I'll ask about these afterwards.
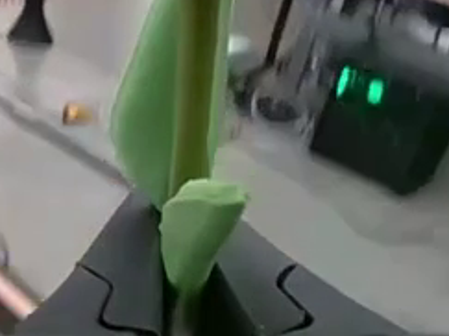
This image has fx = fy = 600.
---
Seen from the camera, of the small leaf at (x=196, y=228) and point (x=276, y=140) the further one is point (x=276, y=140).
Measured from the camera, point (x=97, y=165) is 7.9 feet away.
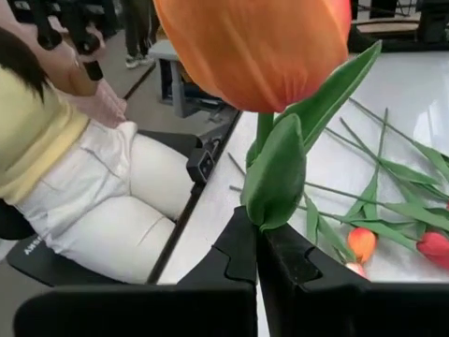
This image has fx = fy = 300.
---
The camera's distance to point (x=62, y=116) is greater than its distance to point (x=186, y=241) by 0.7 feet.
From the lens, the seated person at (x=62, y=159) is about 2.2 feet away.
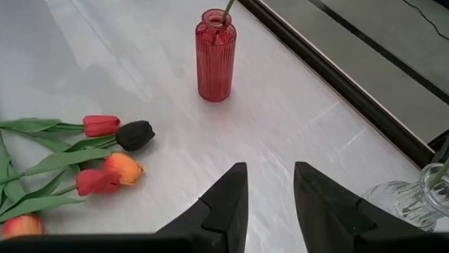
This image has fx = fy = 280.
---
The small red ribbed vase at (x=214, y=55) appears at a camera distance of 1.2 feet.
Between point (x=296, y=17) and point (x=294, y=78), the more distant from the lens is point (x=296, y=17).
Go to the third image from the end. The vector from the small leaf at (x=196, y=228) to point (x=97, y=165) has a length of 7.8 feet.
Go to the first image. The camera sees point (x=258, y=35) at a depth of 11.9 feet.
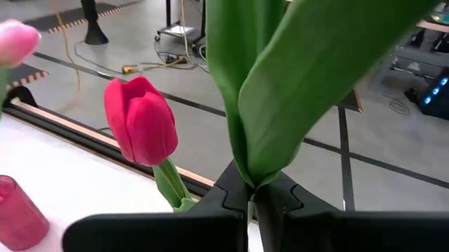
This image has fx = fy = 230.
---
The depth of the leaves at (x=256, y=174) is 0.3 feet.
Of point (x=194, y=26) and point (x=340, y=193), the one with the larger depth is point (x=194, y=26).
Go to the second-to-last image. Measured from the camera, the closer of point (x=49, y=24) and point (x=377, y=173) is point (x=377, y=173).
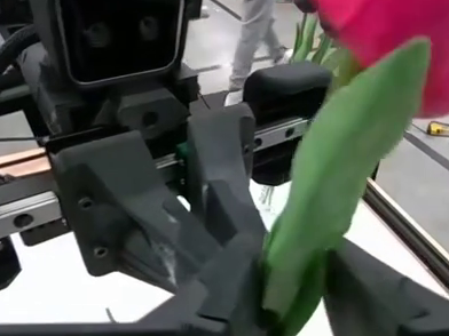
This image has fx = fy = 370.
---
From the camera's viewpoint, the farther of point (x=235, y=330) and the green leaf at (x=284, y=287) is the green leaf at (x=284, y=287).
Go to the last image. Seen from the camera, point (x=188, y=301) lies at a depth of 0.2 feet.
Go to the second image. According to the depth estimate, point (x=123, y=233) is 2.2 feet from the camera.
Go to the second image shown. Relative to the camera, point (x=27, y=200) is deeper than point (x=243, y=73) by 1.9 feet.
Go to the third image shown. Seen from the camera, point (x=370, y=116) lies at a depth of 1.4 feet.
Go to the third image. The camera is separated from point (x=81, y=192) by 1.1 feet.
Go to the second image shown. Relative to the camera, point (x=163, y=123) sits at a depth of 6.8 feet.
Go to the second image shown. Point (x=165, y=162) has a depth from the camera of 2.6 feet.
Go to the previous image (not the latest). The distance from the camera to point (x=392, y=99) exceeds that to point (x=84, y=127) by 7.2 feet.
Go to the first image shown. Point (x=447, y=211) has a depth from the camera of 9.1 feet.
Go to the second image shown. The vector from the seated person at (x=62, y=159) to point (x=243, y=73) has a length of 2.3 feet.
